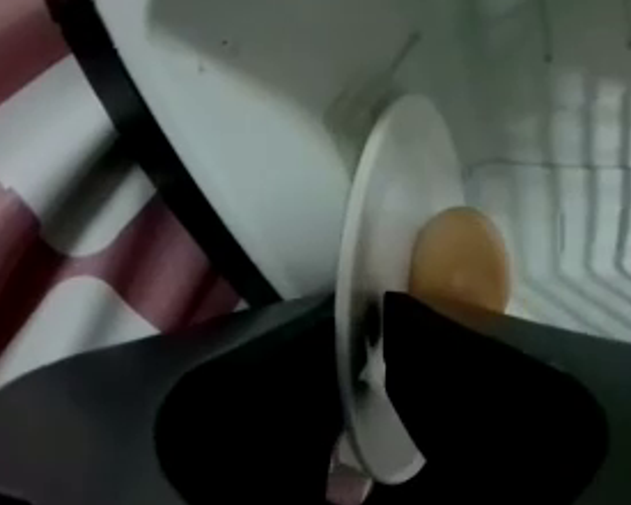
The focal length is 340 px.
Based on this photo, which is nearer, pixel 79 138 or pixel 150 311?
pixel 79 138

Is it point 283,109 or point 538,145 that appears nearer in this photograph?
point 283,109

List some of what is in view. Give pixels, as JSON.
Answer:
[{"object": "loose egg", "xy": [462, 265]}, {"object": "plate", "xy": [382, 212]}]

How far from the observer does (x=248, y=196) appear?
87 mm

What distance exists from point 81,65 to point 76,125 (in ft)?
0.07

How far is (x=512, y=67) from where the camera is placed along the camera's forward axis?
19.2 cm

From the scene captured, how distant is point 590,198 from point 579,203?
0.01m

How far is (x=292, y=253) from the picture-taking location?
0.10m

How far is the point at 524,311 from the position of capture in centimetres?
33.0

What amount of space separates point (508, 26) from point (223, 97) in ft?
0.69

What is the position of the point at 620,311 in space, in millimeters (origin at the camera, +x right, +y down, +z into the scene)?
(285, 80, 273)

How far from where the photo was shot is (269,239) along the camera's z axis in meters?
0.10

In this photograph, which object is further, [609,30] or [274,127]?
[609,30]

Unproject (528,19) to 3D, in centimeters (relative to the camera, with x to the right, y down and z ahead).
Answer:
(13.8, -14.4, 16.1)

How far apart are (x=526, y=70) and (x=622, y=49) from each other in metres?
0.07

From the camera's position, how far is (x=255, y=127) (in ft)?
0.27

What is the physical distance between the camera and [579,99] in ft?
0.61

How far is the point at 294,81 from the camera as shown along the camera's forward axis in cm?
8.4
